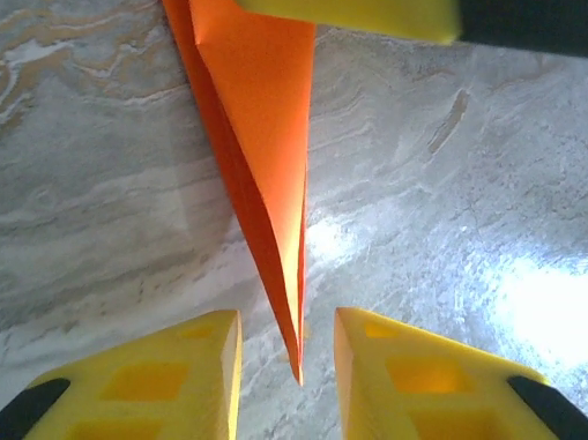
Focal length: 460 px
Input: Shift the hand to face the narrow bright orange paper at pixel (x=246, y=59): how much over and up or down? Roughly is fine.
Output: Left 0.01 m, up 0.05 m.
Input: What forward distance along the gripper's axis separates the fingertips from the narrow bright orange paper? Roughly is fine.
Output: About 0.03 m.
